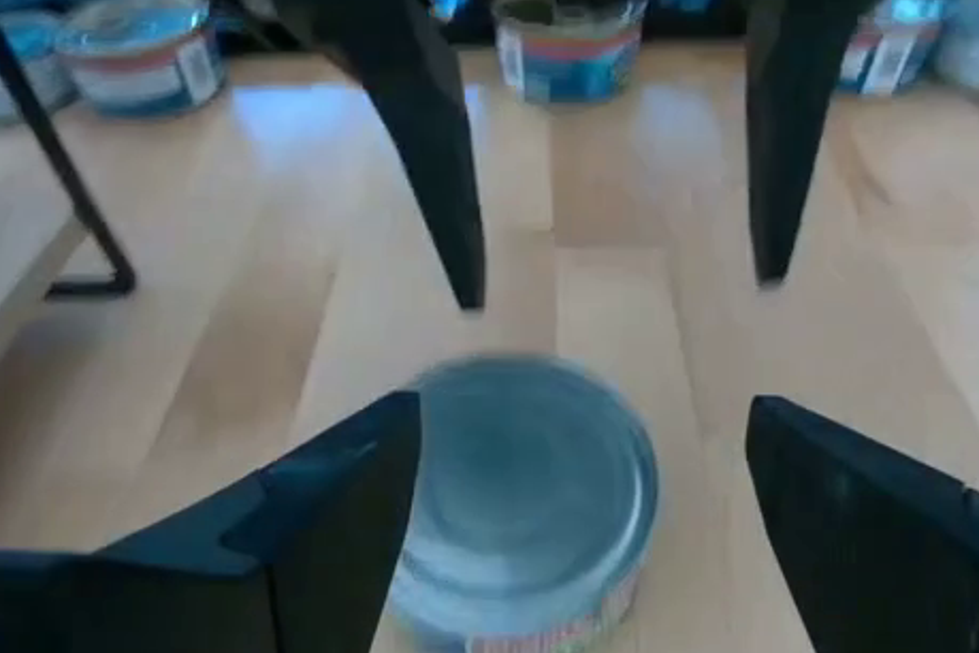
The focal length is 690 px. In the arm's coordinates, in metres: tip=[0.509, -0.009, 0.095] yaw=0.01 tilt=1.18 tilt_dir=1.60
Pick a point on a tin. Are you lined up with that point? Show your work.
Tin: pixel (527, 502)
Going straight down, the gripper lands at: (580, 616)
Error right in the picture ≈ -0.012 m
Error up in the picture ≈ 0.025 m
Picture right, in the arm's axes = (cos(yaw), sin(yaw)) = (cos(0.01), sin(0.01)) = (1.000, 0.010)
Picture up, in the arm's axes = (-sin(yaw), cos(yaw)) = (-0.010, 1.000)
Move = error right × picture right + error up × picture up = -0.012 × (1.000, 0.010) + 0.025 × (-0.010, 1.000) = (-0.012, 0.025) m
Goal = tip + move = (0.509, -0.009) + (-0.012, 0.025) = (0.497, 0.016) m
Distance to move = √((-0.012)² + 0.025²) = 0.028 m
Lined up (within 0.02 m)? 0.028 ≥ 0.02, so no
